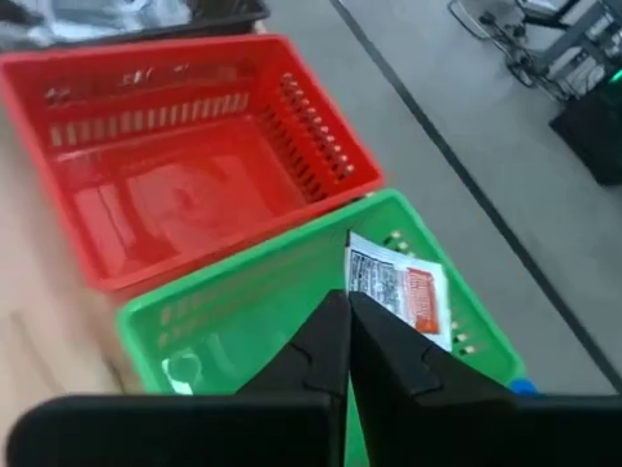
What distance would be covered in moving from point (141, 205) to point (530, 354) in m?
1.59

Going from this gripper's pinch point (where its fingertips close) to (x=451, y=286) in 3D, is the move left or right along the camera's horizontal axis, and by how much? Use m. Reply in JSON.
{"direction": "right", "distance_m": 0.063}

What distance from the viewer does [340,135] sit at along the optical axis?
239 mm

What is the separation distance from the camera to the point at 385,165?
1672 mm

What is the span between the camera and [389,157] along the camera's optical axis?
1.70 meters

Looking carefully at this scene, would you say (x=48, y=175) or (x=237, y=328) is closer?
(x=48, y=175)

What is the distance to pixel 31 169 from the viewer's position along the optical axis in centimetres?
21.1

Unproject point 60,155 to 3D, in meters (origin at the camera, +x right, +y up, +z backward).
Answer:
(-0.132, 0.041, -0.218)

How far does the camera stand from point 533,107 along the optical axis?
8.042 feet

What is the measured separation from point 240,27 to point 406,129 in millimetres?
1691

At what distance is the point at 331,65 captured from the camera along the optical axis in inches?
73.24

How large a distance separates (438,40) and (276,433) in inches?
106.02

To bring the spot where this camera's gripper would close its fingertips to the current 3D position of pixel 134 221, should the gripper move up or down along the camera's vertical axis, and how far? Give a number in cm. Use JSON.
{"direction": "up", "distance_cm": 2.5}

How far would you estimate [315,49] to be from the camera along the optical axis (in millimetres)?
1865

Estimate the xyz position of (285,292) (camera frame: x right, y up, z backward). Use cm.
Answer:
(-1.4, -3.2, -23.3)

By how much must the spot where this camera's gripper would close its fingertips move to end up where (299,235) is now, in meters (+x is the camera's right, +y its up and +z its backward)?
(-0.014, 0.018, -0.079)

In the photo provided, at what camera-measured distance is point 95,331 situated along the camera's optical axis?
18.8 cm

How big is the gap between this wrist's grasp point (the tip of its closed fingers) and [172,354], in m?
0.12

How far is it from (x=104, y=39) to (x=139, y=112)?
0.04m

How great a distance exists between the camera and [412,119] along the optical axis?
74.85 inches

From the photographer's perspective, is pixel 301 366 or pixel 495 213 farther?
pixel 495 213

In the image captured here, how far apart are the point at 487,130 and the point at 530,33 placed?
1273 millimetres

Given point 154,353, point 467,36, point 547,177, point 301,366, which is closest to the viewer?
point 301,366

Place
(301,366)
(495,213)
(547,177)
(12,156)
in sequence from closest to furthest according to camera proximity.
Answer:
(301,366), (12,156), (495,213), (547,177)

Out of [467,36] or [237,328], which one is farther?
[467,36]

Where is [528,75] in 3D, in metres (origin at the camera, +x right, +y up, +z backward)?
(1.353, 0.981, -2.629)

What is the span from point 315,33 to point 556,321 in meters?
1.59
